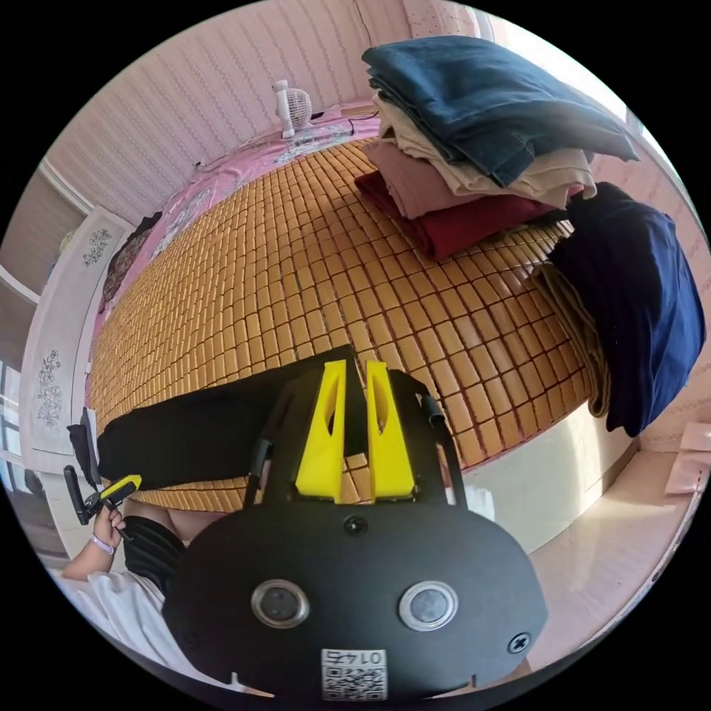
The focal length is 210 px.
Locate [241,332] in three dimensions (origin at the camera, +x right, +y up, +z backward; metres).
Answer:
(-0.179, 0.044, -0.290)

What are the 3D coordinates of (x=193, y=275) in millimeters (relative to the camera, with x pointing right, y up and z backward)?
(-403, 212, -391)

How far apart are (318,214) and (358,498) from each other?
1.501ft

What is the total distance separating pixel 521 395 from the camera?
19.1 cm

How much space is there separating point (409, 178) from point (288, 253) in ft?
0.74

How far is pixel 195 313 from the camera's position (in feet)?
1.13

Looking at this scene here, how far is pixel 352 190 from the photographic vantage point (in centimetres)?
33.6

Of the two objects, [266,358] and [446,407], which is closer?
[446,407]

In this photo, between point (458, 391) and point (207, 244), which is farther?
point (207, 244)

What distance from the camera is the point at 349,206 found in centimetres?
32.1

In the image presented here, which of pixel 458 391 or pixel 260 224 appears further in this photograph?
pixel 260 224

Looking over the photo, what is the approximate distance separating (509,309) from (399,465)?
0.25 m

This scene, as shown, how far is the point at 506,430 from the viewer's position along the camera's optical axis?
0.617 feet

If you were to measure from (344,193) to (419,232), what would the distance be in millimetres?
230

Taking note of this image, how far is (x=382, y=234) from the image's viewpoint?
11.24 inches

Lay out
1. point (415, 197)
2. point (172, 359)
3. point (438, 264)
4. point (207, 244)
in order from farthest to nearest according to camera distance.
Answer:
1. point (207, 244)
2. point (172, 359)
3. point (438, 264)
4. point (415, 197)

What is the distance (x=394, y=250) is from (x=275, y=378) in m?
0.24

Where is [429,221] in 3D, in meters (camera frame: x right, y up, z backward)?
(0.087, 0.169, -0.209)

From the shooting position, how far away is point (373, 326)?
25.0 cm

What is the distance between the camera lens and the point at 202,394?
0.914ft

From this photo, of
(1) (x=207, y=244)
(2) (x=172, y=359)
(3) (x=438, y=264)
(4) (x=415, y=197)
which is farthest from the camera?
(1) (x=207, y=244)

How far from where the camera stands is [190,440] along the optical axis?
0.26m
